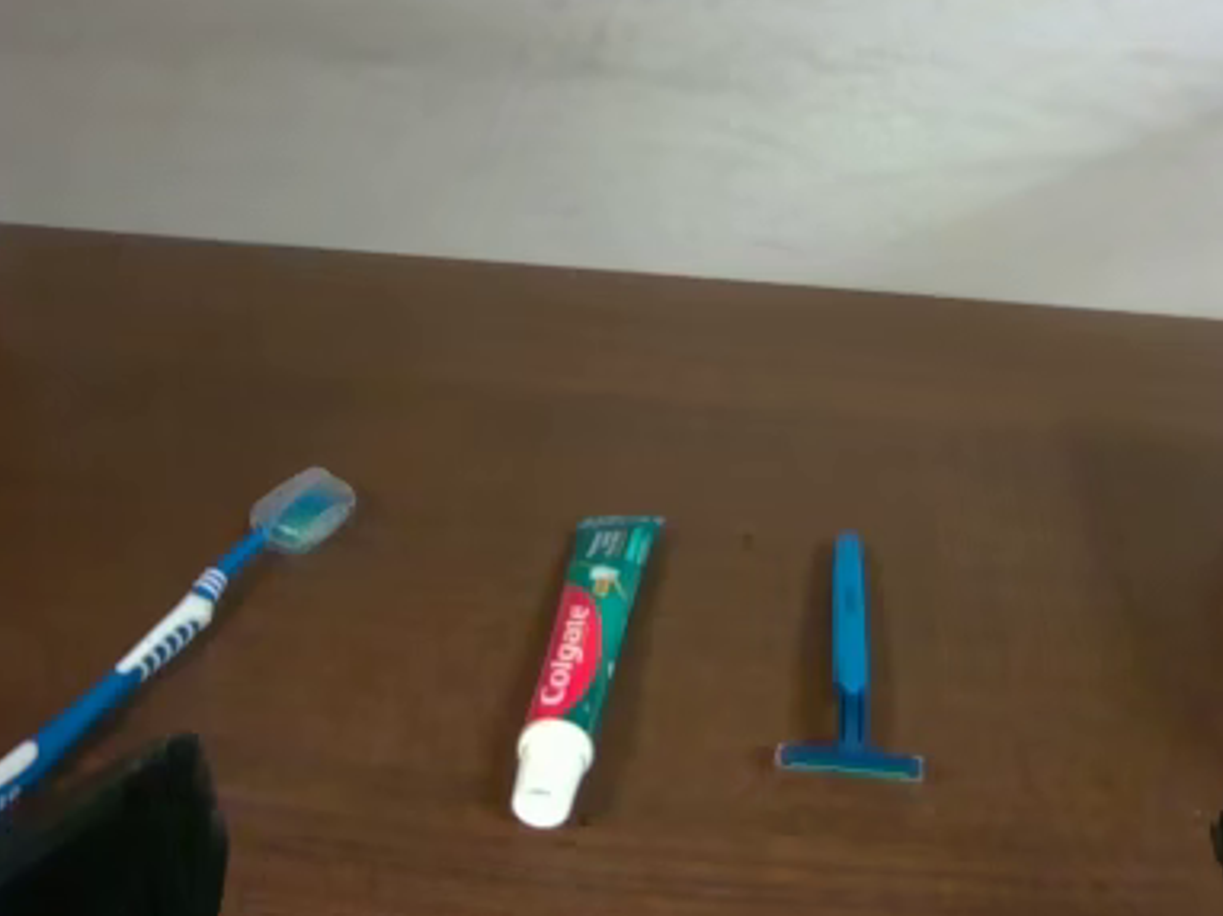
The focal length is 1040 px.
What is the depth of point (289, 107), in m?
0.602
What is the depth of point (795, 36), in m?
0.555
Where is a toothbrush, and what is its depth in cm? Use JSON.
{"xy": [305, 507], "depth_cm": 39.1}
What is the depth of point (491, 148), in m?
0.603
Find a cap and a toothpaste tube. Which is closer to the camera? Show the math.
Cap: at (555, 751), depth ≈ 28.6 cm
Toothpaste tube: at (613, 539), depth ≈ 38.1 cm
Compare the depths: 28.6 < 38.1
Closer: cap
